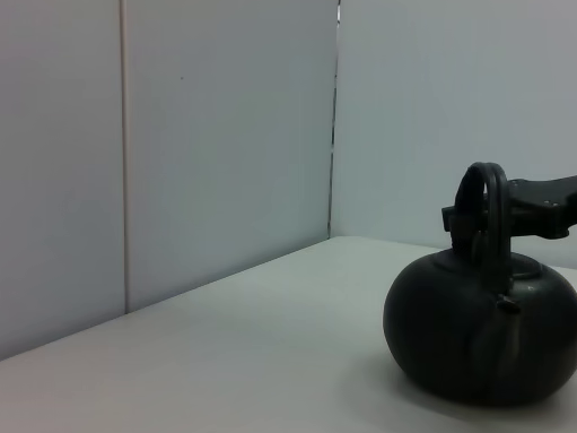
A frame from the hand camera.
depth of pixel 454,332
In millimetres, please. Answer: 424 millimetres
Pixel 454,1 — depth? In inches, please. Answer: 32.9 inches
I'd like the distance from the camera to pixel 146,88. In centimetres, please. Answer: 60.6 centimetres
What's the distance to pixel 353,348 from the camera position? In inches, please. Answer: 21.5 inches
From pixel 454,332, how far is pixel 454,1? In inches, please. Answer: 21.1 inches
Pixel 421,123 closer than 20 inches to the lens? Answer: no
